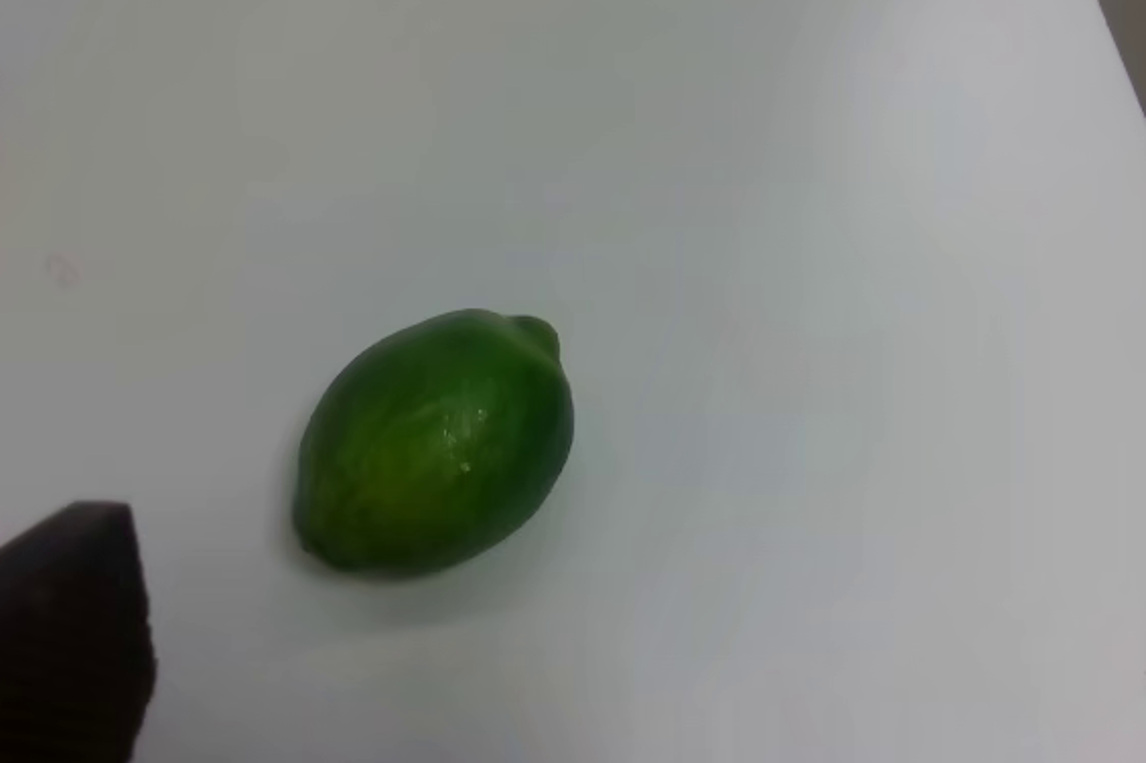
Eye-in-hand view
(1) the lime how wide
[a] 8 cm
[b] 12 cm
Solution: [a]
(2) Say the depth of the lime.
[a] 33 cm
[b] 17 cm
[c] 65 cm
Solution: [a]
